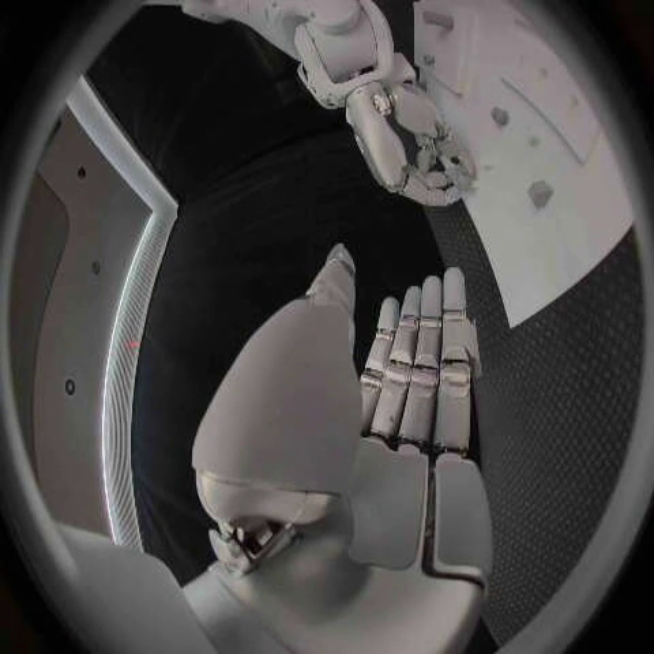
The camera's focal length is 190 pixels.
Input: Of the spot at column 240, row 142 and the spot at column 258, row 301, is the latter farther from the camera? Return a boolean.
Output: False
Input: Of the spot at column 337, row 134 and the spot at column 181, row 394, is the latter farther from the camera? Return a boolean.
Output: False
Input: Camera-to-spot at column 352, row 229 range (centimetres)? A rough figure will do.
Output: 84
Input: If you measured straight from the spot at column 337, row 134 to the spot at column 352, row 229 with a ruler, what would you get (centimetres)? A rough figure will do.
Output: 84
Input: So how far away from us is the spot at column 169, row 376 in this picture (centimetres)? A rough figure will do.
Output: 84
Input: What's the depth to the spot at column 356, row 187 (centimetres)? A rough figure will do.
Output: 92
